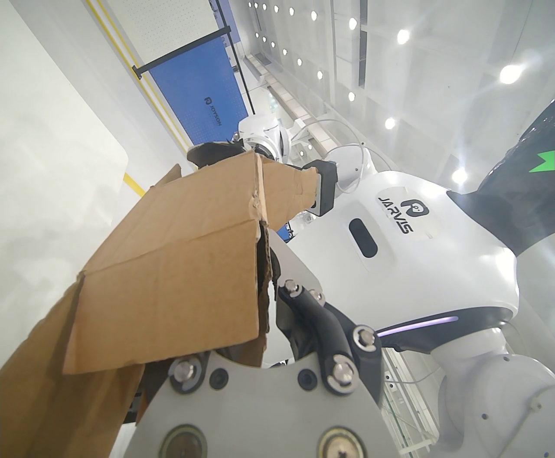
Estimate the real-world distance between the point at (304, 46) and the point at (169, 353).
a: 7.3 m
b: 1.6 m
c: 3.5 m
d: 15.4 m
a
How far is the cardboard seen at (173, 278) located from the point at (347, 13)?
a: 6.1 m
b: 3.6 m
a
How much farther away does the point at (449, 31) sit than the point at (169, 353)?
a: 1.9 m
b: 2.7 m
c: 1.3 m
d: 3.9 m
b
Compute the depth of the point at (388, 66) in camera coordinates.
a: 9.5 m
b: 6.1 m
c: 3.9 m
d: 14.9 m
c
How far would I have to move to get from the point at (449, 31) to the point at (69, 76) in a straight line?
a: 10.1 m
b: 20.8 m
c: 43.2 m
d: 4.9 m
d
